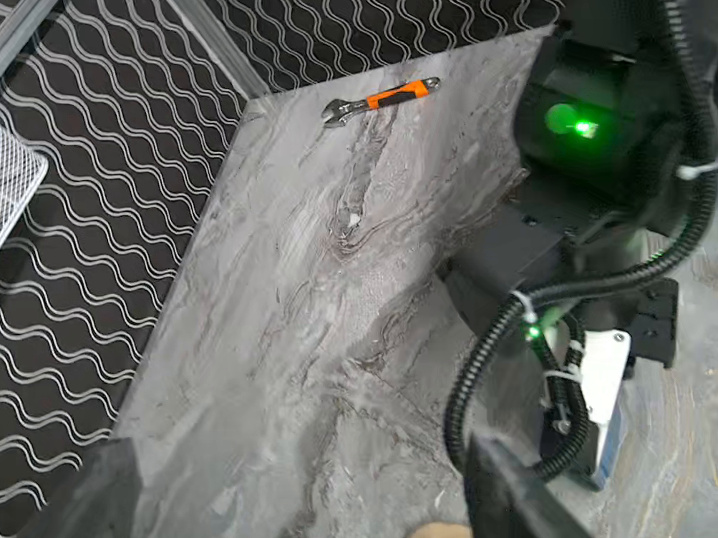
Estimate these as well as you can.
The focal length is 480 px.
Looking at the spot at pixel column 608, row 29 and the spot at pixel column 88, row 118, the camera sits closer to the spot at pixel column 608, row 29.
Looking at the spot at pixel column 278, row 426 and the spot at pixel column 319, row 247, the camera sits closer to the spot at pixel column 278, row 426.
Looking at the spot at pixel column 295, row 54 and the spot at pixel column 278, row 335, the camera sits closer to the spot at pixel column 278, row 335.
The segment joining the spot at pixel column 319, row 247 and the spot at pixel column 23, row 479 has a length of 47.6 cm.
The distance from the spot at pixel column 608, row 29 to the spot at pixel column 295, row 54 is 74.2 cm.
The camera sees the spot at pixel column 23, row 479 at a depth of 61.9 cm.
